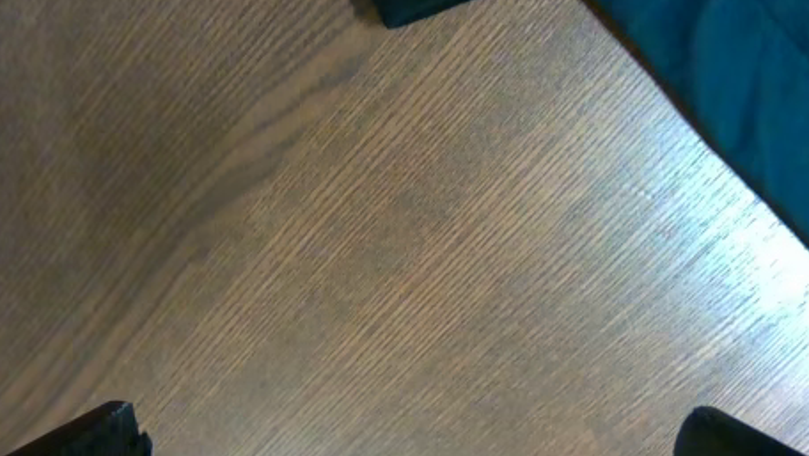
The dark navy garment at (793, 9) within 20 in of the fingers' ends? Yes.
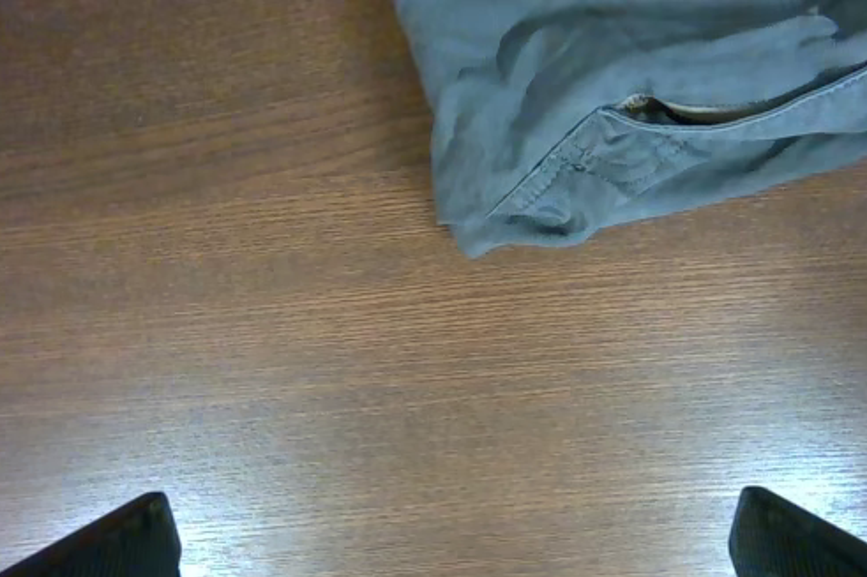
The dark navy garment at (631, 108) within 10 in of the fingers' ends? Yes.
